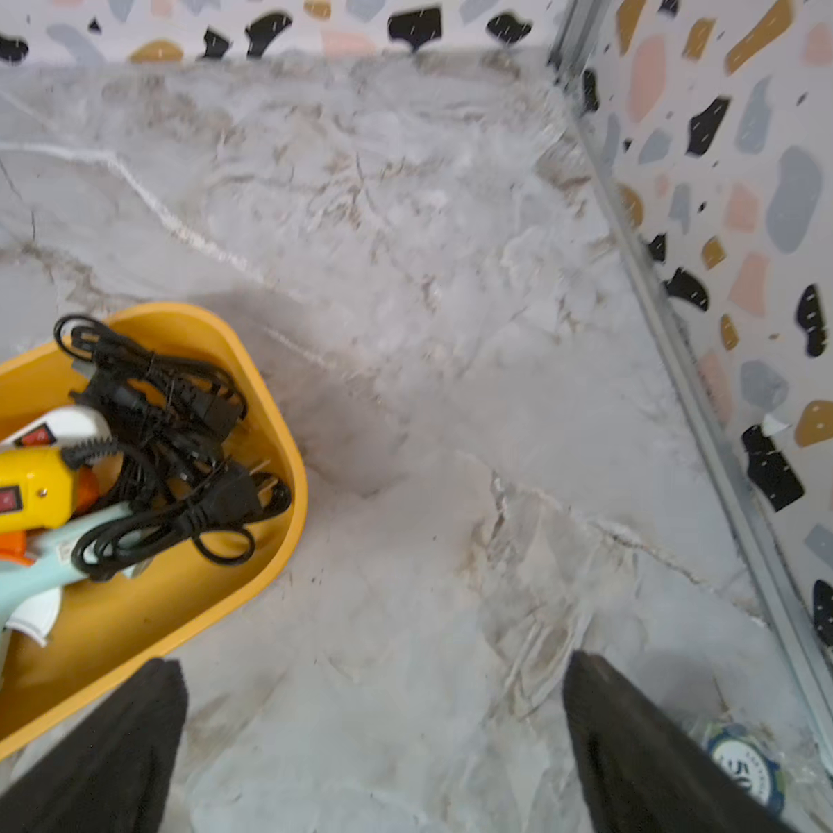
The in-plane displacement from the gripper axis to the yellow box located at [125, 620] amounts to 140 millimetres to the left and 121 millimetres down.
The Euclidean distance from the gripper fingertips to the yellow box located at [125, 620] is 219 millimetres.
